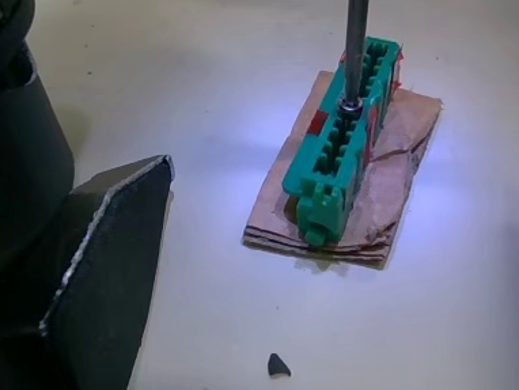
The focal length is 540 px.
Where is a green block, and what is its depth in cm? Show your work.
Pixel: (325, 174)
Edge pixels: (309, 127), (369, 150)
Apparent span = √((369 − 309)² + (150 − 127)²) = 64 px
Physical span ≈ 1.3 cm
Depth = focal length × physical span ÷ apparent span = 540 × 1.3 ÷ 64 = 11.0 cm
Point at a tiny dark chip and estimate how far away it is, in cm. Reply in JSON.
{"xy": [279, 368], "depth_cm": 8.9}
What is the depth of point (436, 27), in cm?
15.8
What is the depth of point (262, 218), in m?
0.108
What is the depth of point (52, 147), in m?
0.099
